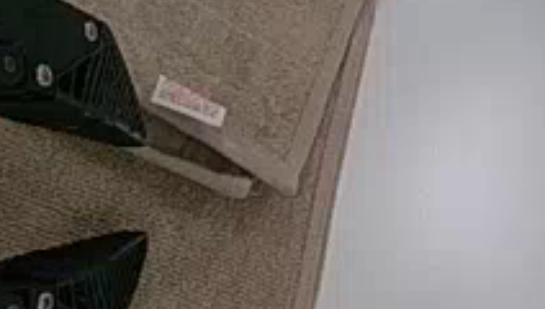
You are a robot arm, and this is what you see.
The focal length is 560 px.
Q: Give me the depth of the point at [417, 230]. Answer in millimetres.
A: roughly 273 millimetres
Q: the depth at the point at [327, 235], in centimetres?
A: roughly 24.7 centimetres
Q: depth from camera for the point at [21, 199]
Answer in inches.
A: roughly 8.0 inches
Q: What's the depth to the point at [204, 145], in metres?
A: roughly 0.226 metres
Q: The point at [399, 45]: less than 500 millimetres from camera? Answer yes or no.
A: yes
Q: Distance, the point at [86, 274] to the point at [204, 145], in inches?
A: roughly 3.1 inches
